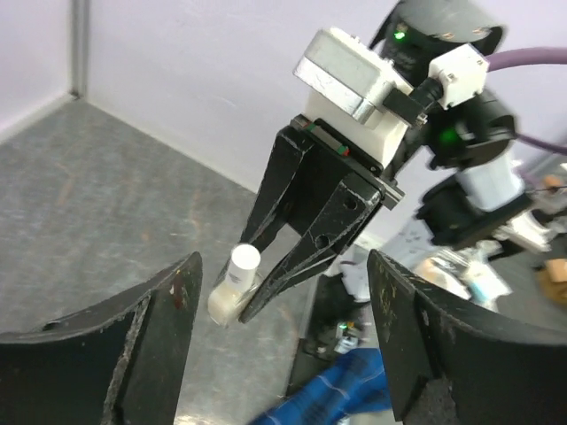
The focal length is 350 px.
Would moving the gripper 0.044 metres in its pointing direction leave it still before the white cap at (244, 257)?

no

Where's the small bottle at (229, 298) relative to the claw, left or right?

left

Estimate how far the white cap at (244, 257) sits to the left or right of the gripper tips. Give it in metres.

left 0.022

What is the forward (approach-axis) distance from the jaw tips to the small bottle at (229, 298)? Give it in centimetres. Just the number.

1.2

